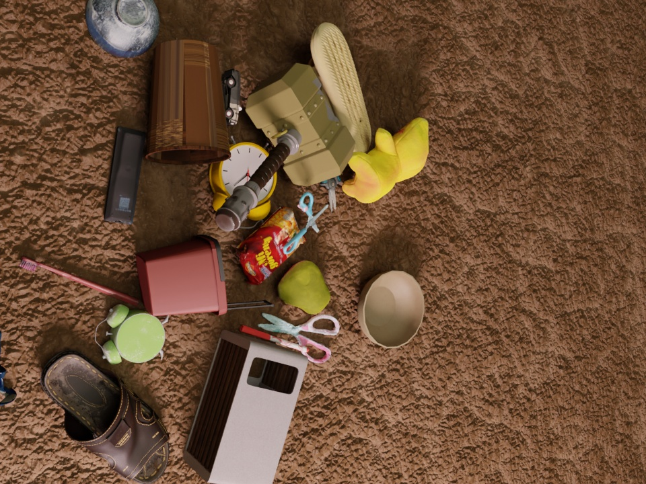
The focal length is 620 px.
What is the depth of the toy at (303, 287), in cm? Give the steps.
Edge pixels: (287, 271), (324, 308)
Physical span across the view ≈ 9.5 cm
Span in pixels = √((324 − 287)² + (308 − 271)²) = 52 px
Distance from the camera = focal length × physical span / span in pixels = 620 × 9.5 / 52 = 113.3 cm
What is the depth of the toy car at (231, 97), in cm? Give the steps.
Edge pixels: (230, 69), (234, 125)
Physical span across the view ≈ 9.5 cm
Span in pixels = √((234 − 230)² + (125 − 69)²) = 56 px
Distance from the camera = focal length × physical span / span in pixels = 620 × 9.5 / 56 = 105.2 cm
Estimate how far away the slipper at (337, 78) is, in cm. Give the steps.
Edge pixels: (321, 23), (361, 152)
Physical span across the view ≈ 24.4 cm
Span in pixels = √((361 − 321)² + (152 − 23)²) = 135 px
Distance from the camera = focal length × physical span / span in pixels = 620 × 24.4 / 135 = 112.1 cm
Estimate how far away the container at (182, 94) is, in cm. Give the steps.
Edge pixels: (188, 39), (188, 164)
Physical span across the view ≈ 19.5 cm
Span in pixels = 164 − 39 = 125 px
Distance from the camera = focal length × physical span / span in pixels = 620 × 19.5 / 125 = 96.7 cm
